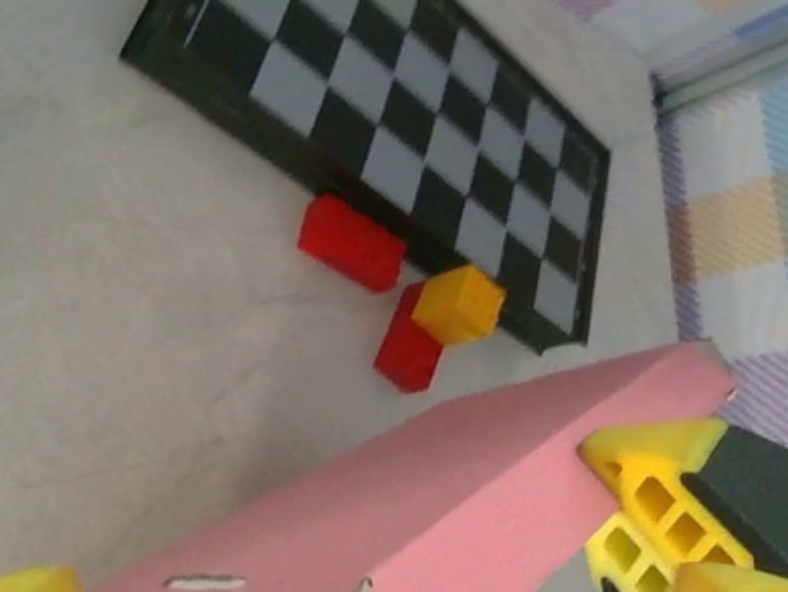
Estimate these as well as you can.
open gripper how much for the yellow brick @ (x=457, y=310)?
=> 0.050 m
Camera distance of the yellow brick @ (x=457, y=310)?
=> 0.460 m
